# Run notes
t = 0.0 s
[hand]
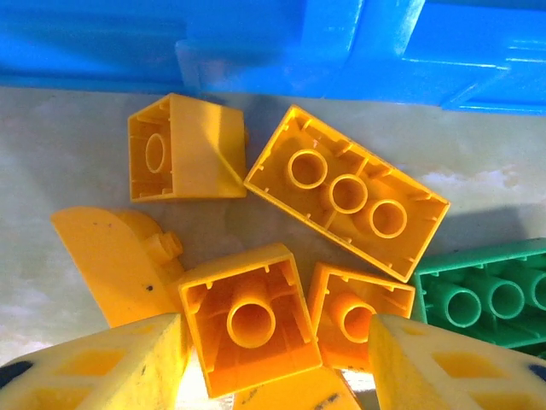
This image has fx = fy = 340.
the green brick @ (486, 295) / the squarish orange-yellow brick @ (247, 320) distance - 8 centimetres
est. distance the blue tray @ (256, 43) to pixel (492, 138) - 11 centimetres
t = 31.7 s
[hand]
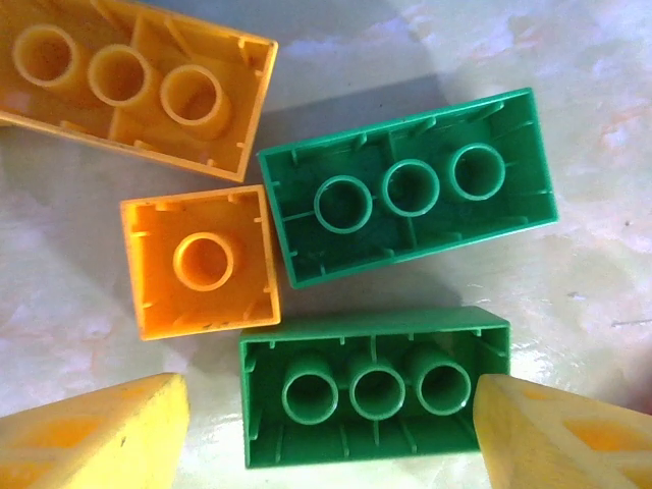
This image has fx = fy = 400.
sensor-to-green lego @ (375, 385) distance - 10 centimetres
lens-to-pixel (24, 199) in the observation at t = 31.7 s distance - 11 centimetres
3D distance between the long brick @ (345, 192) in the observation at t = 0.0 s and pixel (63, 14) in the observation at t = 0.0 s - 9 centimetres
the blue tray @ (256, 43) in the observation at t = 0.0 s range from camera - 8 centimetres
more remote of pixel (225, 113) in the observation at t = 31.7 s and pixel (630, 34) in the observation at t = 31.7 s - pixel (630, 34) in the observation at t = 31.7 s
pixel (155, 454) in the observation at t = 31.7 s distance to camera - 8 centimetres
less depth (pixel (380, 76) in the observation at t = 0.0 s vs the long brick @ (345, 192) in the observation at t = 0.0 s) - pixel (380, 76) in the observation at t = 0.0 s
